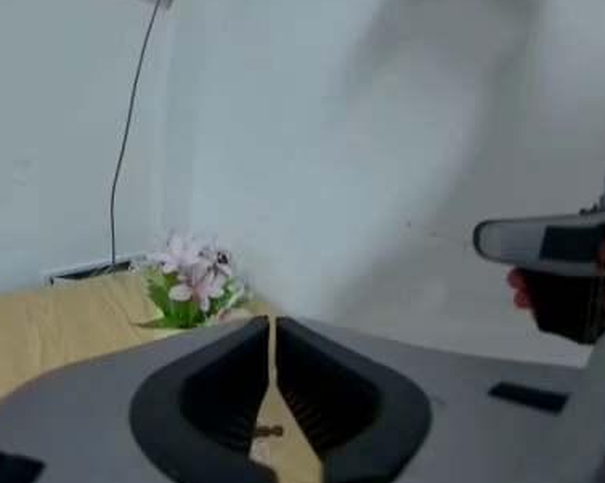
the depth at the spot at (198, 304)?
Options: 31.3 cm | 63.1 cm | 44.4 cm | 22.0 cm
31.3 cm
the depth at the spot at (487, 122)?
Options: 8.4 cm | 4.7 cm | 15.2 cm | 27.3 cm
27.3 cm
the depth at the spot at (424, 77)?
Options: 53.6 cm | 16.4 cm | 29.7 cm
29.7 cm
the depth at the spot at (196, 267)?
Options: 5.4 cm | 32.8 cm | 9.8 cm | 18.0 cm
32.8 cm
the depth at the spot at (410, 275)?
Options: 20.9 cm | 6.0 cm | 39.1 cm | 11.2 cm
39.1 cm
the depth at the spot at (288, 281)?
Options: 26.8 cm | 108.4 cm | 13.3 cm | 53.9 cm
53.9 cm
